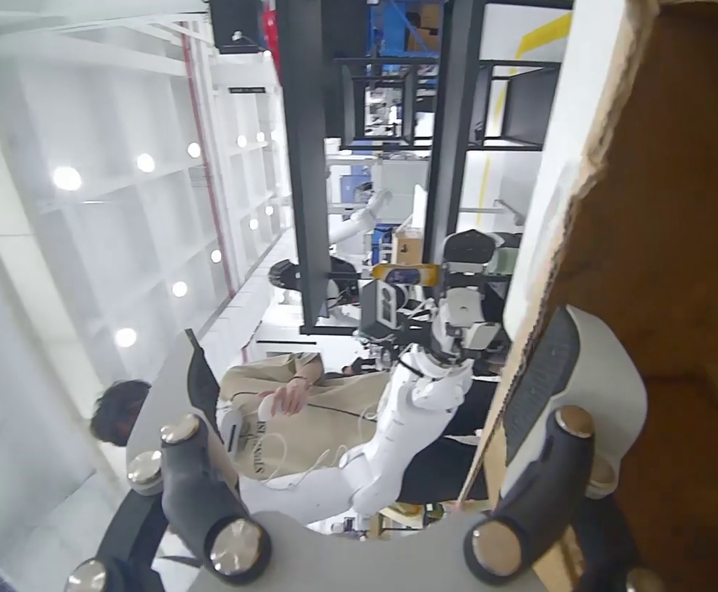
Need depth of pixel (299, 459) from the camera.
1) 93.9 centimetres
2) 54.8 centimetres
1) 93.9 centimetres
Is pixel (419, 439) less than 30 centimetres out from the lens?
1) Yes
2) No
2) No
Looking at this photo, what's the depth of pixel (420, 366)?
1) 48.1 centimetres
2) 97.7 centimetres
1) 48.1 centimetres
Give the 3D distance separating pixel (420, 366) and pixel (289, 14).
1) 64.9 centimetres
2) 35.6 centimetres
1) 64.9 centimetres
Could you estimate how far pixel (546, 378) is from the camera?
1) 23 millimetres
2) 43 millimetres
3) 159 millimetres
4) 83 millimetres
4) 83 millimetres
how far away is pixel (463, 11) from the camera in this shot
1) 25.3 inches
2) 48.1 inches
1) 25.3 inches
